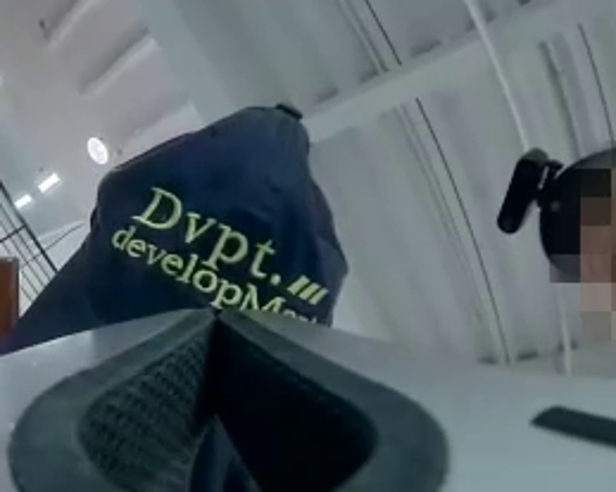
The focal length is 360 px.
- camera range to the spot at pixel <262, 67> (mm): 1617
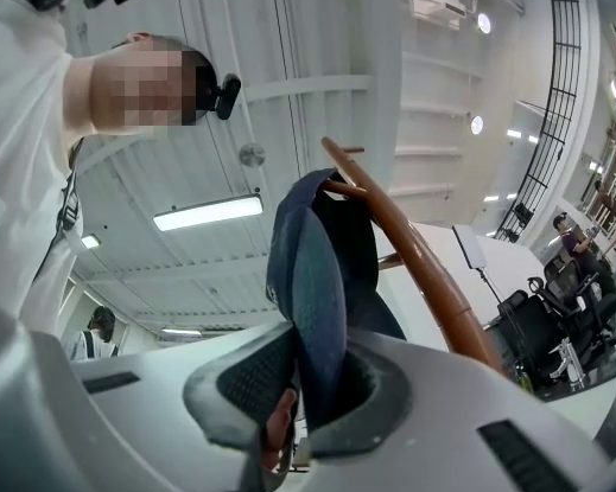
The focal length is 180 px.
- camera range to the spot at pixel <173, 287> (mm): 2997
